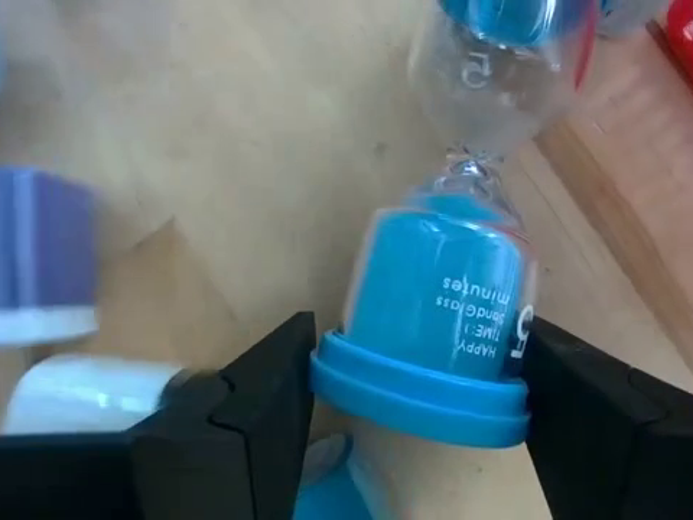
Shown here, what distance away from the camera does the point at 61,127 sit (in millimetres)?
125

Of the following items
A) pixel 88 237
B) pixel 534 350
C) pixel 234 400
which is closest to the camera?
pixel 234 400

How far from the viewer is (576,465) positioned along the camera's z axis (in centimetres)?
7.4

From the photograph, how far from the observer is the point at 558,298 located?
118 millimetres

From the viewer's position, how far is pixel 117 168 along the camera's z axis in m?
0.124

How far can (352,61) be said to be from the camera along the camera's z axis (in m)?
0.123

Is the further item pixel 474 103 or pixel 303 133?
pixel 303 133

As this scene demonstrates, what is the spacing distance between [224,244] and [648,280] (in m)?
0.110

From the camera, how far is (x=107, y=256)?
123 millimetres

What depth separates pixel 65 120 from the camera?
0.125 metres

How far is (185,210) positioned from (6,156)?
0.048 metres

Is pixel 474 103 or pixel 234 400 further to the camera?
pixel 474 103

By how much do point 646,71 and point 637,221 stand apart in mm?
41

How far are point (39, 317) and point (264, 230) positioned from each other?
0.167 ft

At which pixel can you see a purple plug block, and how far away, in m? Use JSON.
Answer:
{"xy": [2, 253], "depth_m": 0.095}

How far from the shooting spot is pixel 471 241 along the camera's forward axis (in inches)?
3.17

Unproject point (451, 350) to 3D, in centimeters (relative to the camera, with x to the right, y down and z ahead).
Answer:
(1.8, 1.5, 7.8)

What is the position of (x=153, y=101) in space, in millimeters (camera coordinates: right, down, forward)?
(-50, -41, 124)

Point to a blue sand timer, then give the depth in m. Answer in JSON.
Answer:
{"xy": [452, 312], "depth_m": 0.079}
